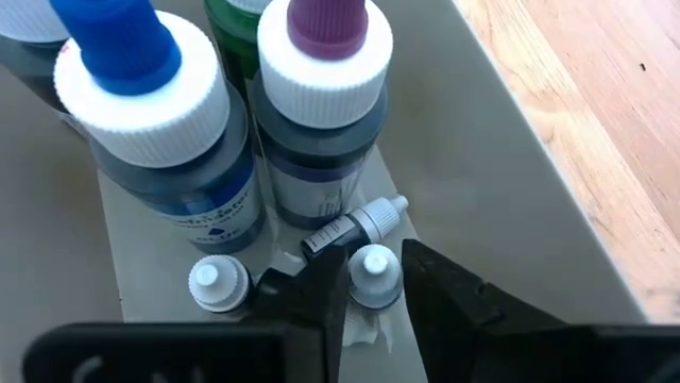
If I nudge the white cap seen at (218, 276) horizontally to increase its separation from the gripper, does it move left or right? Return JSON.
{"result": "left"}
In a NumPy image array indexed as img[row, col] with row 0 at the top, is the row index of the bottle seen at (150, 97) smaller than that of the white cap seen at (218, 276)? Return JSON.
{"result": "yes"}
